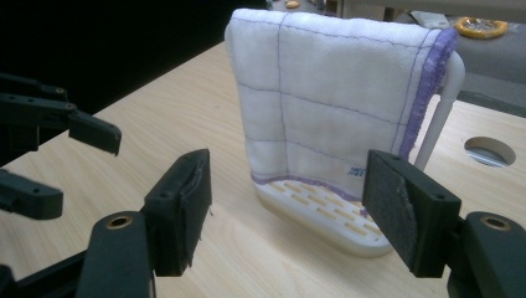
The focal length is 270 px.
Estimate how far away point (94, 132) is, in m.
0.213
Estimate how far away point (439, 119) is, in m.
0.152
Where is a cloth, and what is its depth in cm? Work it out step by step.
Location: (329, 93)
Edges: (239, 96), (423, 117)
Apparent span = √((423 − 239)² + (117 − 96)²) = 185 px
Physical span ≈ 12.5 cm
Distance from the camera = focal length × physical span ÷ apparent span = 270 × 12.5 ÷ 185 = 18.2 cm
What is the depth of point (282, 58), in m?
0.175
